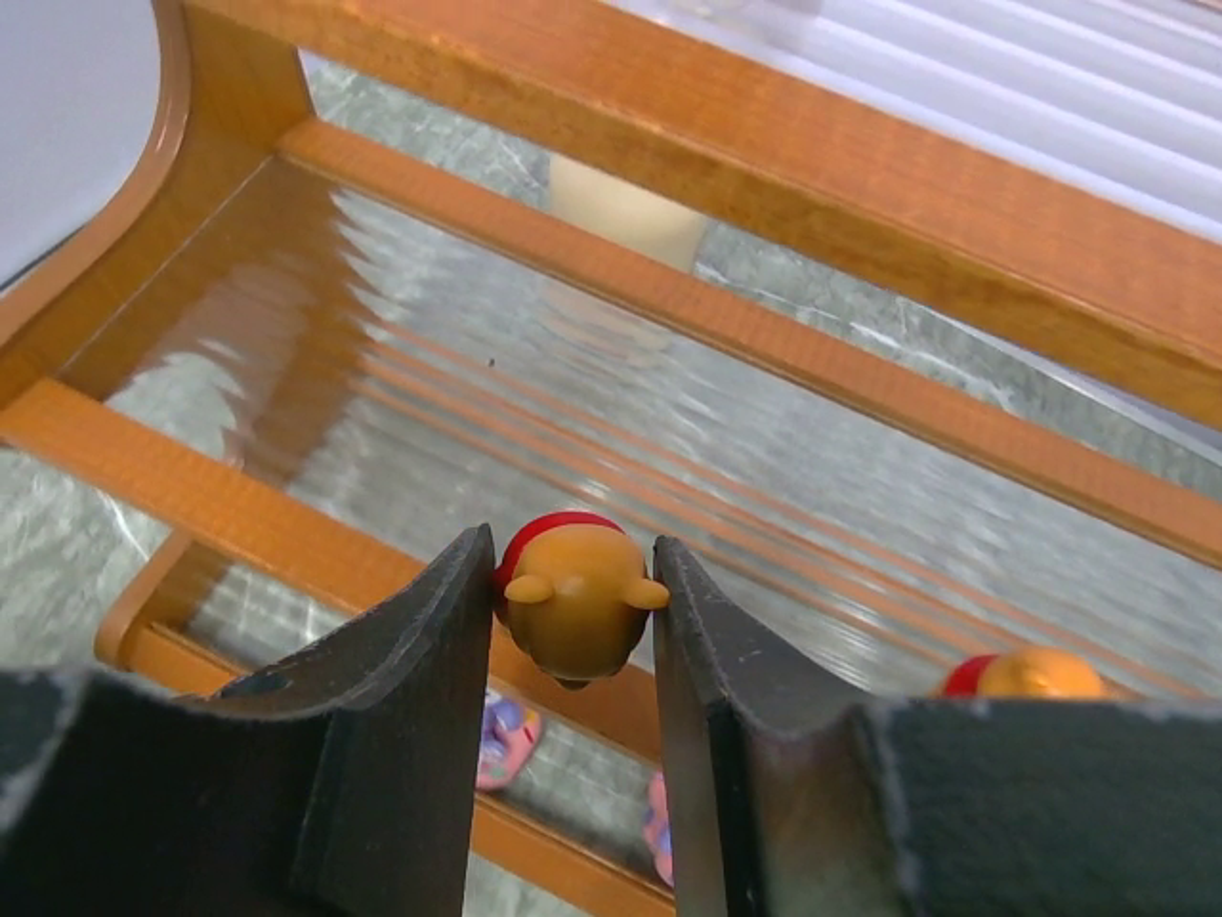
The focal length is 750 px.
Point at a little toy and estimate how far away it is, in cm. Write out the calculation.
Location: (579, 593)
Opposite edges: (522, 648), (631, 538)
Apparent size = √((631 − 522)² + (648 − 538)²) = 155 px
Actual size ≈ 2.6 cm
Depth = focal length × actual size ÷ apparent size = 750 × 2.6 ÷ 155 = 12.6 cm
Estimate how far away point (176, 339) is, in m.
0.248
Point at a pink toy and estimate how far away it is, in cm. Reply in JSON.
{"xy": [510, 726], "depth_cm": 30.1}
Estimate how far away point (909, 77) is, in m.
0.413
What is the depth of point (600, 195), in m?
0.324
